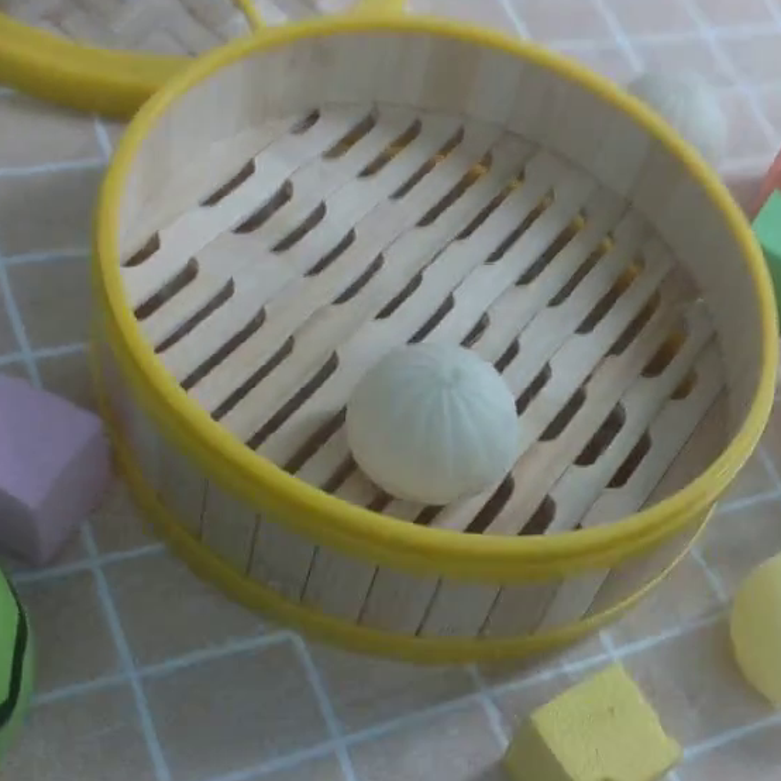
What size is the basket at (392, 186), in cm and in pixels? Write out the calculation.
Physical span ≈ 22.4 cm
Edge pixels: (97, 339), (774, 339)
Span in pixels = 774 - 97 = 677 px
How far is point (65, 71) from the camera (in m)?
0.47
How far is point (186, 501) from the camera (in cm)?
36.9
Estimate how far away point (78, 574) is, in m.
0.38
